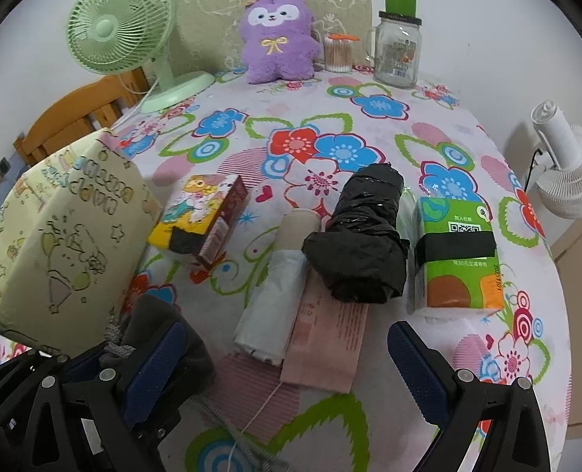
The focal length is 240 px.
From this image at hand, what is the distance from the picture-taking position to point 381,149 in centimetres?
23.3

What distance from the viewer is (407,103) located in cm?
30.4

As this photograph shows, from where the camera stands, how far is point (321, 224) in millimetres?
182

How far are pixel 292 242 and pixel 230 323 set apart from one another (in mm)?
64

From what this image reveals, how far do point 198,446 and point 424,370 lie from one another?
133 mm

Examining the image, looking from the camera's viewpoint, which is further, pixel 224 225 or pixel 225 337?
pixel 224 225

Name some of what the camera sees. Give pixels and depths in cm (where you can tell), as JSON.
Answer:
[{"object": "green fan", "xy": [121, 30]}, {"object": "black plastic-bag roll", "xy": [363, 240], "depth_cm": 12.0}, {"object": "pink paper packet", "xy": [328, 339], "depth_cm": 12.4}, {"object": "floral tablecloth", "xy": [328, 113], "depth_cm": 28.6}, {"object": "yellow tissue pack", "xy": [197, 220], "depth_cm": 16.4}, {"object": "white plastic-bag roll", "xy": [276, 299], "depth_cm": 13.2}]

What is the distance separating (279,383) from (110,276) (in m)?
0.14

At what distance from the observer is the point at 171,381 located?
3.48 inches

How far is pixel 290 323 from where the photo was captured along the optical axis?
0.13 m

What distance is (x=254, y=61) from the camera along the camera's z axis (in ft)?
1.15

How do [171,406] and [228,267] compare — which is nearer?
[171,406]

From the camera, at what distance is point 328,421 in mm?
105

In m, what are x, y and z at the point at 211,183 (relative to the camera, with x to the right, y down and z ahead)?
(-0.063, -0.043, 0.185)

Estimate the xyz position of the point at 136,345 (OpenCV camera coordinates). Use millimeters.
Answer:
(-75, 52, 92)

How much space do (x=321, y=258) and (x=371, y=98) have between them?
308mm

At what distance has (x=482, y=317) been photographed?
126 millimetres
